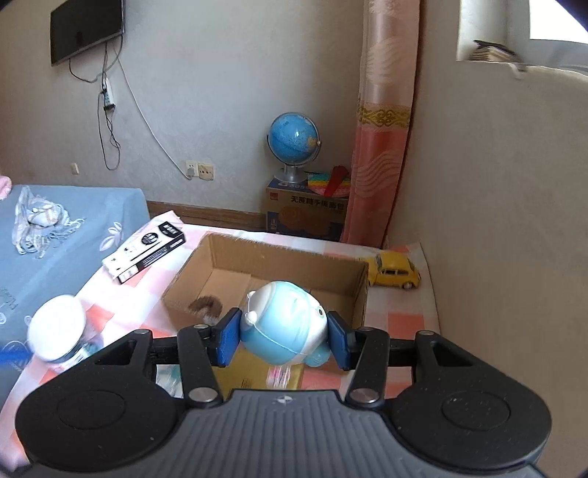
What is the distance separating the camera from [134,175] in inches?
57.57

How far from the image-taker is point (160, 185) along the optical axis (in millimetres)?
1477

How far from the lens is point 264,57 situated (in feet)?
3.089

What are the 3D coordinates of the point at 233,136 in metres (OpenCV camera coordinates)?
(-0.248, -0.552, 1.206)

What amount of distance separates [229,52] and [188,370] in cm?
128.3

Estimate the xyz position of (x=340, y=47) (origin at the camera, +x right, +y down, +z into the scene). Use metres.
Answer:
(0.219, -0.823, 0.858)

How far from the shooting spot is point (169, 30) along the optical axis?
0.887 m

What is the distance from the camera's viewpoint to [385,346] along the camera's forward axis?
81 mm

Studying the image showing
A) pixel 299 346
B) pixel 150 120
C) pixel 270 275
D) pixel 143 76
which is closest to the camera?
pixel 299 346

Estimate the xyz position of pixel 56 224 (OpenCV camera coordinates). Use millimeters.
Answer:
(-753, -91, 659)

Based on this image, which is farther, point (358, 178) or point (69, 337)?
point (358, 178)

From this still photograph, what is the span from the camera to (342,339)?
0.101 m

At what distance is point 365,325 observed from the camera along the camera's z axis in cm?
35.4

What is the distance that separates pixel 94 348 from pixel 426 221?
0.611 m

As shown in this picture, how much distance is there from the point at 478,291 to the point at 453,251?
106 millimetres

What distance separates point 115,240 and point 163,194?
80.0cm

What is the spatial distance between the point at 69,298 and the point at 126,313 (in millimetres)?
98

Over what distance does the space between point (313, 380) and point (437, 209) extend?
0.370 m

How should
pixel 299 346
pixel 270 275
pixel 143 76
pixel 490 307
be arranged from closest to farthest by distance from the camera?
pixel 299 346 → pixel 490 307 → pixel 270 275 → pixel 143 76

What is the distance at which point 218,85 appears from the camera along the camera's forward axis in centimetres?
105.5

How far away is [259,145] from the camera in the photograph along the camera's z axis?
1.213 m

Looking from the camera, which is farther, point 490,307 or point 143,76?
point 143,76

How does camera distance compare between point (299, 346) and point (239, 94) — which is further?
point (239, 94)
